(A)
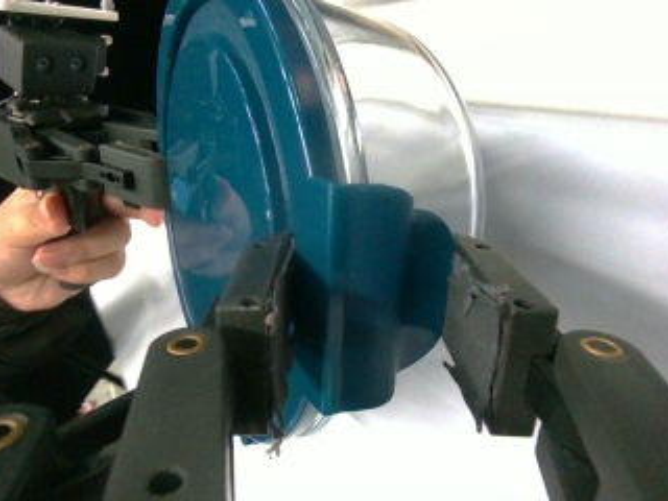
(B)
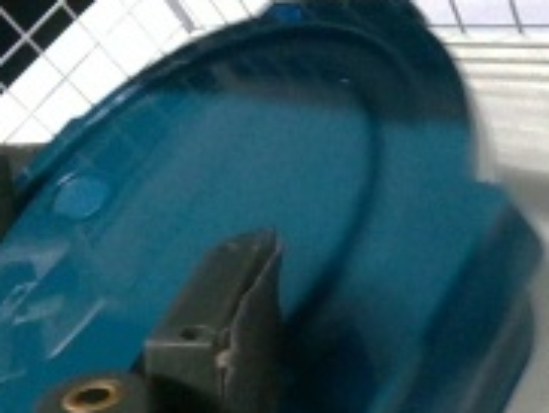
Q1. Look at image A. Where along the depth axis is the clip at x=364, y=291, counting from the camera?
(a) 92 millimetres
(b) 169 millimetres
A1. a

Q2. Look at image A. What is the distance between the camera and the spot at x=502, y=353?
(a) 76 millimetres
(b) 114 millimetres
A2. a

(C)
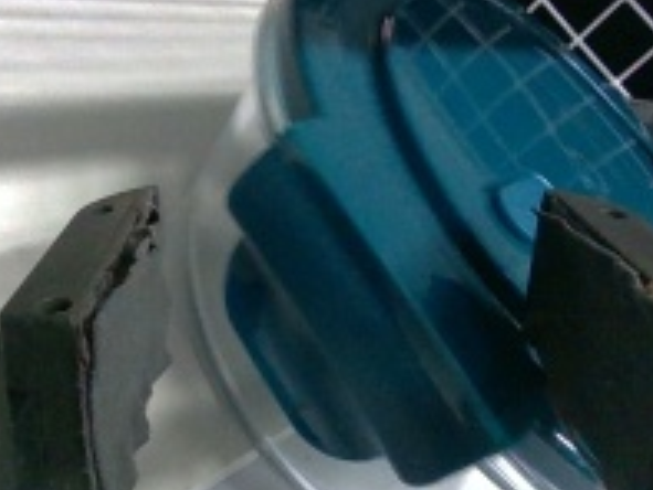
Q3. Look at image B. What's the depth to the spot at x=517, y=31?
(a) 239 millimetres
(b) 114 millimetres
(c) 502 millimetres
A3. a

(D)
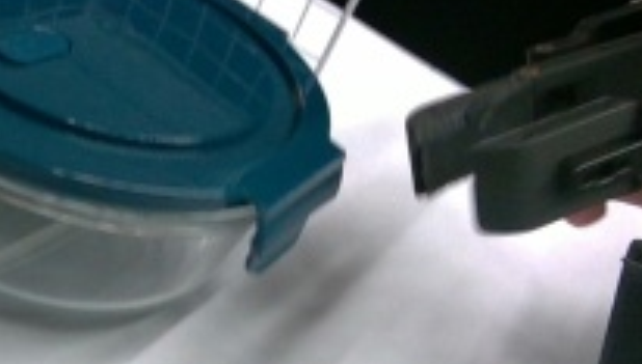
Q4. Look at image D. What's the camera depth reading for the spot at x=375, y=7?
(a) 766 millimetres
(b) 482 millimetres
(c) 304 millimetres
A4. a

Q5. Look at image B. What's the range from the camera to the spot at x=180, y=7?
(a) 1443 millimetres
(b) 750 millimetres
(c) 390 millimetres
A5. c

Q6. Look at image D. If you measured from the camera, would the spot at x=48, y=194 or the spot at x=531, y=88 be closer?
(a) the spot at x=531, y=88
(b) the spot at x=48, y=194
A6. b

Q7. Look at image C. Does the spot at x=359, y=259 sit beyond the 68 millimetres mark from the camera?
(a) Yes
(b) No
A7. a

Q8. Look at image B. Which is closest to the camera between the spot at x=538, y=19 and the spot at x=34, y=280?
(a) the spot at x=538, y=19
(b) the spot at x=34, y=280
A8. b

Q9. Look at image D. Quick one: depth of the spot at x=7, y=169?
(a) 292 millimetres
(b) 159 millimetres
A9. b

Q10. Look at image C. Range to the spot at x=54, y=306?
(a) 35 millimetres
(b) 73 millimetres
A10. b

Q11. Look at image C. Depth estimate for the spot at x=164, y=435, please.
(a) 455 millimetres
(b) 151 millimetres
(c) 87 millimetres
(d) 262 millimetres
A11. b

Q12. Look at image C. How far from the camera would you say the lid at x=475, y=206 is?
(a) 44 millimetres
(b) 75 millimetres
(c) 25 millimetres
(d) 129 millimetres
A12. d

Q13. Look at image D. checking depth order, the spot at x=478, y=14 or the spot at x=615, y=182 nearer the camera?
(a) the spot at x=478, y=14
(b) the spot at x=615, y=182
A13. b

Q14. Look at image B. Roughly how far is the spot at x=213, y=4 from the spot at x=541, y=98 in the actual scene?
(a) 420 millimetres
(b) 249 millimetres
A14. b

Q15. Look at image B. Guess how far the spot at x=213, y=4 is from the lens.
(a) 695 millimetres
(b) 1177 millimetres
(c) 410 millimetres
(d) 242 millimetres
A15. c

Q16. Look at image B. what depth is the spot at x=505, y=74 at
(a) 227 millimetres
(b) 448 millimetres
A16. a

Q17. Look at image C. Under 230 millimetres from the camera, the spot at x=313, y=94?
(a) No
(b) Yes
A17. b

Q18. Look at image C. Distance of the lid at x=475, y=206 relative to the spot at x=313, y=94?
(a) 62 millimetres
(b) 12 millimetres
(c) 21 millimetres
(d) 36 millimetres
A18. d

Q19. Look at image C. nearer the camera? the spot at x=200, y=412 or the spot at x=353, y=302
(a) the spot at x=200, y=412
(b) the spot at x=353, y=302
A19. b

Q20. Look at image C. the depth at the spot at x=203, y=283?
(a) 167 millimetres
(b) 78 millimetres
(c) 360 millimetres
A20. a

